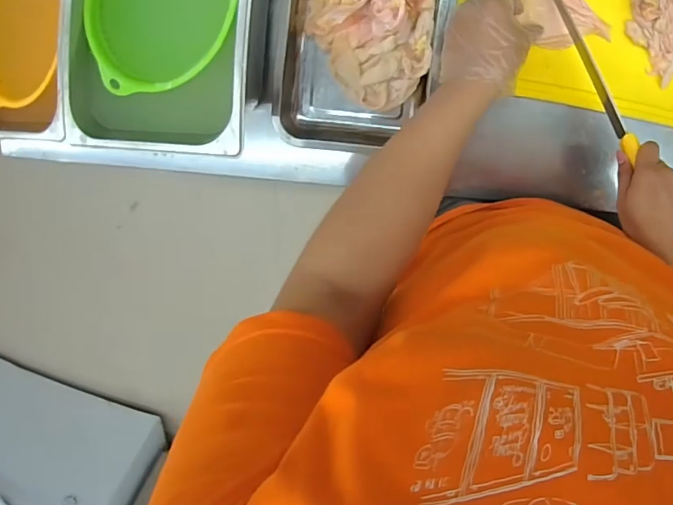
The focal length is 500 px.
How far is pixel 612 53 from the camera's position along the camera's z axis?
1.665 feet

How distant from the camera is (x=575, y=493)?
18.2 centimetres

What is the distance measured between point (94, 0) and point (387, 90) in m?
0.40

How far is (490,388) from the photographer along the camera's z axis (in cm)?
23.6

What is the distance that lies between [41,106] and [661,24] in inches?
31.74

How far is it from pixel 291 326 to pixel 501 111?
0.42 meters

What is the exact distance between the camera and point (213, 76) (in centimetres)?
53.2

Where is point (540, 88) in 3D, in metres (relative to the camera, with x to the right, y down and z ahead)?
(0.252, -0.207, 0.566)

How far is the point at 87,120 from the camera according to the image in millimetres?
604

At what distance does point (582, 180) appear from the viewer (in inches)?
24.35

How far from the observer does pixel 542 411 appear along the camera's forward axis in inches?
8.61

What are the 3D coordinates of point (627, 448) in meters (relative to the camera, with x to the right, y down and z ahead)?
(0.132, 0.099, 0.196)

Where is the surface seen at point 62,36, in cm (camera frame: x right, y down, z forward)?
(-36.4, -24.7, 51.7)

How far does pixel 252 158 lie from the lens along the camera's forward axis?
2.188 feet

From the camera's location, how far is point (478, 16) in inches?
18.47
